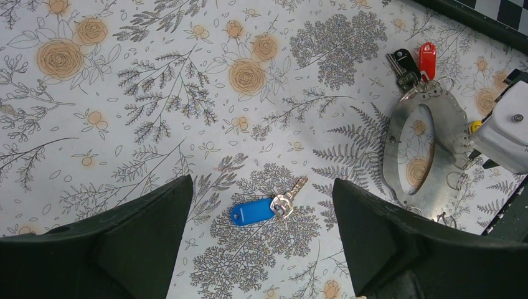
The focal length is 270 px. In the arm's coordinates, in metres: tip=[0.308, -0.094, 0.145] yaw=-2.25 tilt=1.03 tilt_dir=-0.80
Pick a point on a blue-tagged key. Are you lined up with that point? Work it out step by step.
Blue-tagged key: pixel (251, 212)
Going straight down, the gripper lands at: (238, 188)
Gap right in the picture: about 0.014 m
Gap up in the picture: about -0.024 m
Picture right, in the arm's axes = (cos(yaw), sin(yaw)) = (cos(-2.25), sin(-2.25)) = (-0.628, -0.778)
Picture up, in the arm's axes = (-sin(yaw), cos(yaw)) = (0.778, -0.628)
Move = gap right * picture right + gap up * picture up = 0.014 * (-0.628, -0.778) + (-0.024) * (0.778, -0.628) = (-0.027, 0.004) m
Target = tip + move = (0.308, -0.094) + (-0.027, 0.004) = (0.281, -0.090) m
Length of the move = sqrt((-0.027)^2 + 0.004^2) = 0.027 m
Lined up (within 0.02 m)? 0.027 >= 0.02, so no
